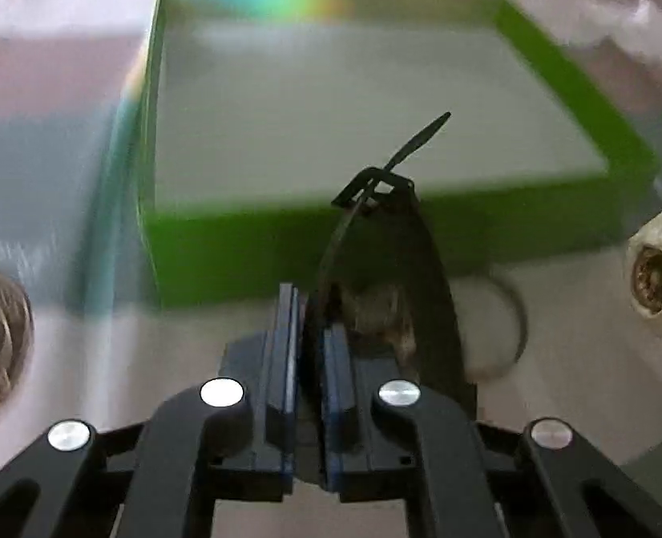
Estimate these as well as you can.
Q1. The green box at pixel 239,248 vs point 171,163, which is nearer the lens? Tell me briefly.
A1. The nearer one is the green box at pixel 239,248.

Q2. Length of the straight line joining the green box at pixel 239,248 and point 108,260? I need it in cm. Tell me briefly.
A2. About 8.6cm, straight-line.

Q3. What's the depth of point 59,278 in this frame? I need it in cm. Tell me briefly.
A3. Roughly 22.6cm from the viewpoint.

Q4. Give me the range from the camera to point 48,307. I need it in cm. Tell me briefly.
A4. I'd say 21.5cm.

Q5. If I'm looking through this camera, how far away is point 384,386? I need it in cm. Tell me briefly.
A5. Around 8.6cm.

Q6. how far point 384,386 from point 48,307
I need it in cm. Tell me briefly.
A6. I get 19.6cm.

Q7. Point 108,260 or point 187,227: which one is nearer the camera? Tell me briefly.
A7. Point 187,227 is closer to the camera.

